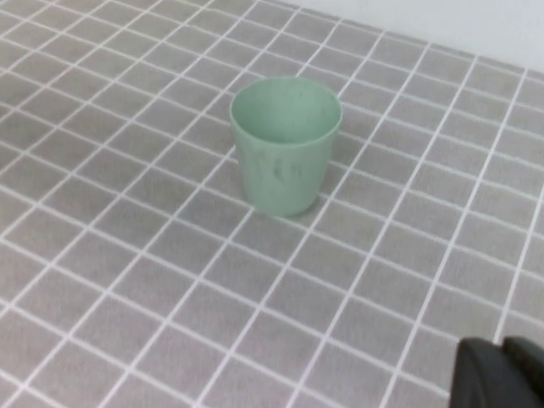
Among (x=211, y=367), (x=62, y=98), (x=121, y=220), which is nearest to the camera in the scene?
(x=211, y=367)

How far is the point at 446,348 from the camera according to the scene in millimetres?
388

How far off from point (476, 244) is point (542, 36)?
26.6 cm

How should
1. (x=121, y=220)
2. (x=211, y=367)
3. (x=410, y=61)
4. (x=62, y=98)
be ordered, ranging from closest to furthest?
(x=211, y=367) < (x=121, y=220) < (x=62, y=98) < (x=410, y=61)

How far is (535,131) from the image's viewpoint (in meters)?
0.55

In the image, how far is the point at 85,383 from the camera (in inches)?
14.05

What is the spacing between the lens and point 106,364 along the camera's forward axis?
366mm

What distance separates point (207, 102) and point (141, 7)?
0.18 m

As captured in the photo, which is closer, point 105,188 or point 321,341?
point 321,341

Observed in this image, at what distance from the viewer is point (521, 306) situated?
415mm

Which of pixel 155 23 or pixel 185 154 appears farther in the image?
pixel 155 23

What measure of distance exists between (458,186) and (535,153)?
90mm

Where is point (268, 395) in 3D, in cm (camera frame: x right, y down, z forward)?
(-0.2, 11.8, 35.9)

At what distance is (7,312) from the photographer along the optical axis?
38.8 cm

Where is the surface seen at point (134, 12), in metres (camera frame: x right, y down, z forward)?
(-0.151, -0.210, 0.651)

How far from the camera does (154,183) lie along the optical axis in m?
0.48

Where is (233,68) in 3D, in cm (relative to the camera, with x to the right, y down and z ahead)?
(-3.9, -13.6, 59.2)

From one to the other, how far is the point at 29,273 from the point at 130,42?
0.30 meters

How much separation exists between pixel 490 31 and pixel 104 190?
0.42m

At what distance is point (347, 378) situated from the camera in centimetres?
37.0

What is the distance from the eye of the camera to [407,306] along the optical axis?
0.41m

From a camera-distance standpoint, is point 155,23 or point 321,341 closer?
point 321,341

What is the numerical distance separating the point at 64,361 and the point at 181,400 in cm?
8.0
